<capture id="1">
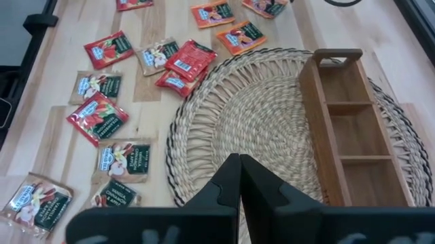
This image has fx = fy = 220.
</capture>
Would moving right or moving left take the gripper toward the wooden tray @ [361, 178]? right
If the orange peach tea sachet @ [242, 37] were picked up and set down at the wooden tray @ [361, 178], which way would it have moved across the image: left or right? right
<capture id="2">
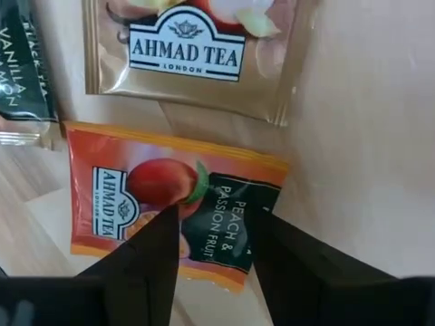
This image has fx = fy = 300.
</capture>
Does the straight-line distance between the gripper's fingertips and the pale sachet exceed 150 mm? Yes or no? no
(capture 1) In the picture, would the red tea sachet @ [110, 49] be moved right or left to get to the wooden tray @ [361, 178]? right
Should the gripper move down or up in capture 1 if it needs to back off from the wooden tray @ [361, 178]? up
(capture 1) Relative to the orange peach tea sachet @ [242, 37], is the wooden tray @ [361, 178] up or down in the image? down
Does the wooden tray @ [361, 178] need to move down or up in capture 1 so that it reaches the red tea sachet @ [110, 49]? up
